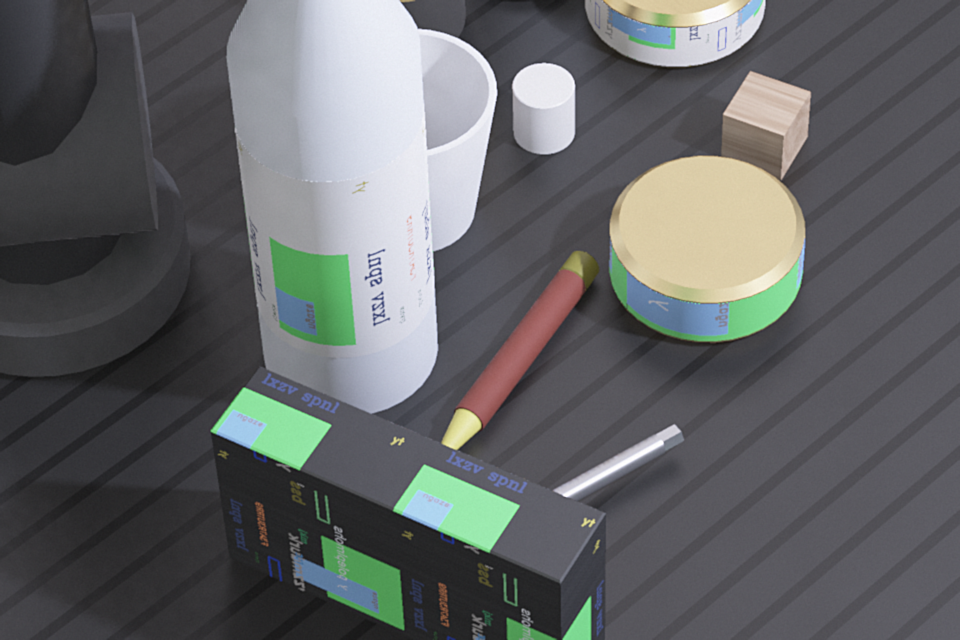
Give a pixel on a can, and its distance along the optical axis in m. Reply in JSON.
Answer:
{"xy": [706, 248], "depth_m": 1.382}

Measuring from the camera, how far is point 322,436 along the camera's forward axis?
49.46 inches

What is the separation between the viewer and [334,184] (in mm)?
1259

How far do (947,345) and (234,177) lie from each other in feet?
1.09

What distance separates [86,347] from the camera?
137.8 cm

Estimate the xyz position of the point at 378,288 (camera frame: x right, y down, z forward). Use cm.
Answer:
(-4.2, -1.3, 131.4)

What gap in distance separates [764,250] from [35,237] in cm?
31.2

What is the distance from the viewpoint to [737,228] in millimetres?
1389

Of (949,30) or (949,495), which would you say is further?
(949,30)

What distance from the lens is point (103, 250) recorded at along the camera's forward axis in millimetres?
1384

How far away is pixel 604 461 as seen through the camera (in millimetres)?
1354

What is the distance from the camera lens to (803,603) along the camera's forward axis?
1305 millimetres

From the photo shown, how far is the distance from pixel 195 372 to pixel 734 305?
0.23 m

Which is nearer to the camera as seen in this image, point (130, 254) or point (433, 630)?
point (433, 630)

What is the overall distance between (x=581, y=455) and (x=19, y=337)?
0.24 m

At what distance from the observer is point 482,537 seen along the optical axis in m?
1.22

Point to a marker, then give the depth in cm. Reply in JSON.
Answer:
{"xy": [521, 348], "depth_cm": 137.7}

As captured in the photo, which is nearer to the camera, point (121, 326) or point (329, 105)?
point (329, 105)

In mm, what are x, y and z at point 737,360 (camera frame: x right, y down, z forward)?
(112, 18, 1387)
